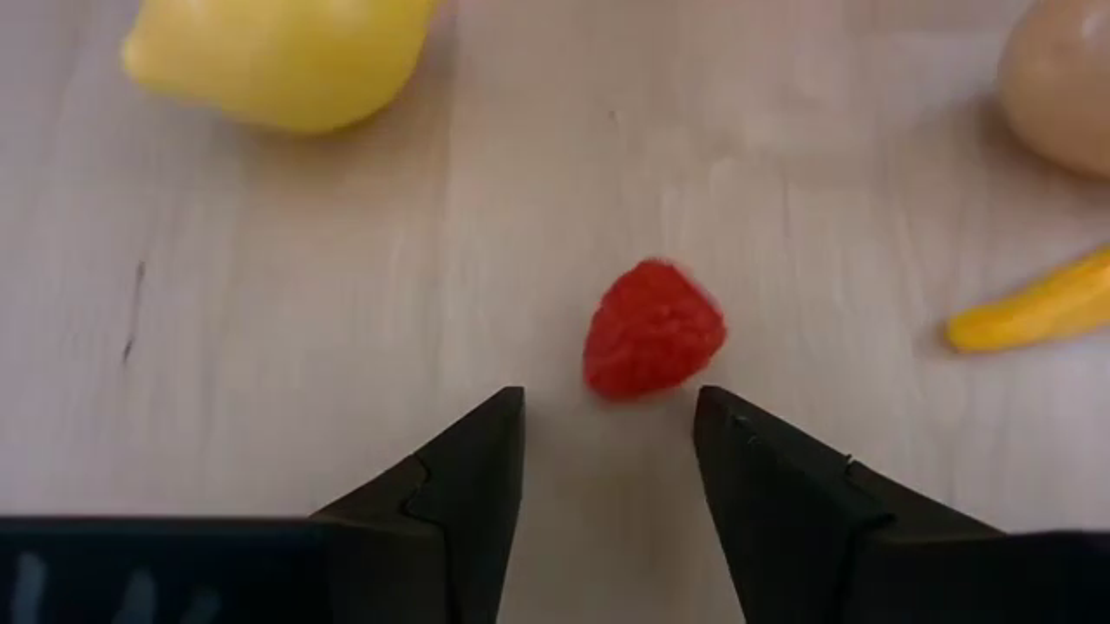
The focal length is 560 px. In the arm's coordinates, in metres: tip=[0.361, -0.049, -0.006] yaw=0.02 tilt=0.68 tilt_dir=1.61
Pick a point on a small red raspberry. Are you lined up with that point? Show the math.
Small red raspberry: pixel (654, 330)
Spot straight below the gripper: (611, 416)
Gap right in the picture ≈ 0.006 m
Gap up in the picture ≈ 0.013 m
Picture right, in the arm's axes = (cos(yaw), sin(yaw)) = (cos(0.02), sin(0.02)) = (1.000, 0.020)
Picture up, in the arm's axes = (-sin(yaw), cos(yaw)) = (-0.020, 1.000)
Move = gap right · picture right + gap up · picture up = 0.006 · (1.000, 0.020) + 0.013 · (-0.020, 1.000) = (0.006, 0.013) m
New position = tip + move = (0.361, -0.049) + (0.006, 0.013) = (0.367, -0.036) m
Length of the move = √(0.006² + 0.013²) = 0.014 m
Lined up (within 0.02 m)? 0.014 < 0.02, so yes
